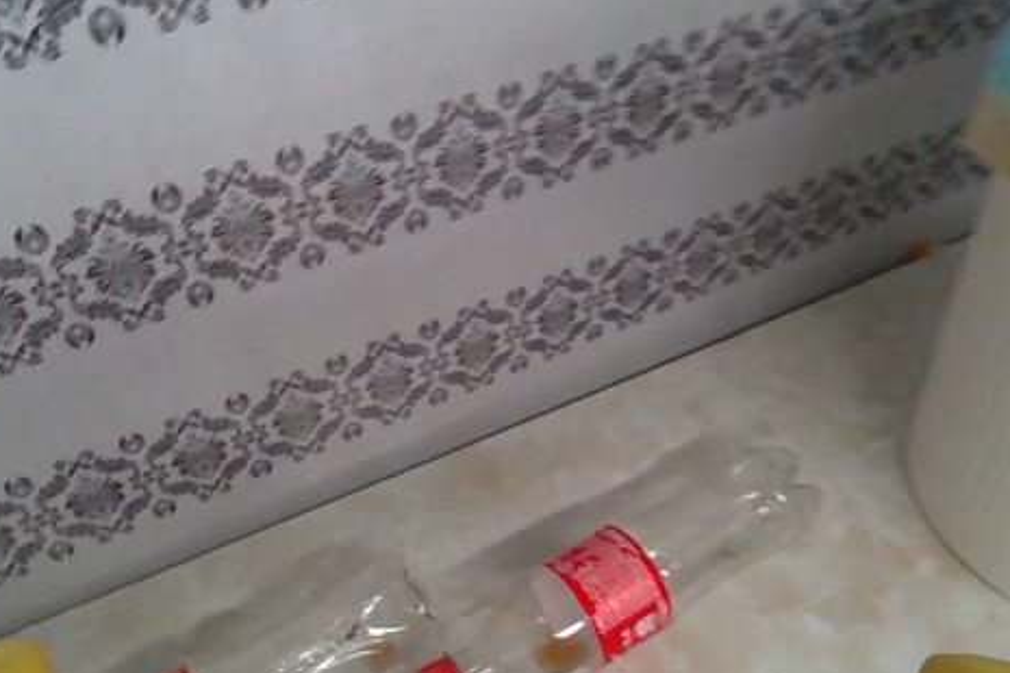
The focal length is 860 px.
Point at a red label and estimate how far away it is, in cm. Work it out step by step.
Position in the image: (617, 585)
Edge pixels: (587, 540), (646, 639)
Apparent size = √((646 − 587)² + (639 − 540)²) = 115 px
True size ≈ 5.7 cm
Distance from the camera = focal length × true size / apparent size = 860 × 5.7 / 115 = 42.6 cm
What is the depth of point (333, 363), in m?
0.496
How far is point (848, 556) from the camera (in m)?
0.499
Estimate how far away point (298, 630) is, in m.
0.471
